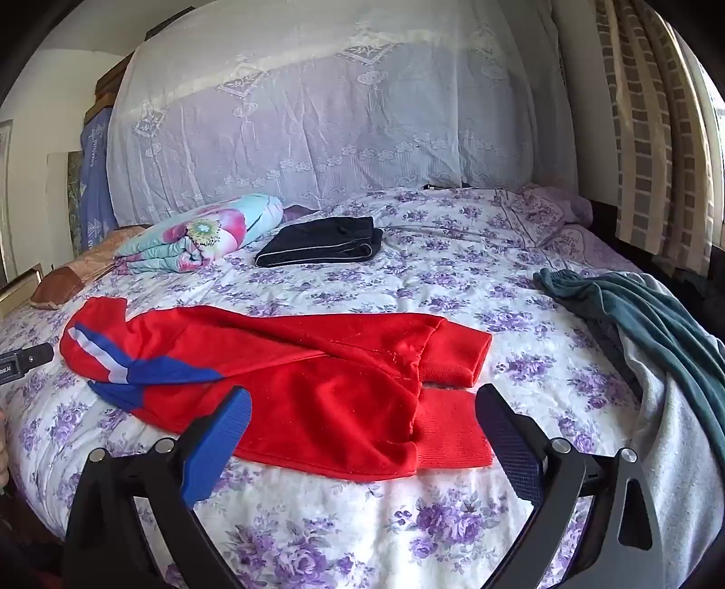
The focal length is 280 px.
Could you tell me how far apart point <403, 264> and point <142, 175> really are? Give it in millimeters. 1142 mm
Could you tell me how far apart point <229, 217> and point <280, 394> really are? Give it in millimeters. 582 mm
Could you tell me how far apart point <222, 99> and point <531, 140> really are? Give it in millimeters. 1060 mm
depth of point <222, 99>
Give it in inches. 27.1 in
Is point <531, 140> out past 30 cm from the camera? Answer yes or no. yes
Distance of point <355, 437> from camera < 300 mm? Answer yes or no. yes
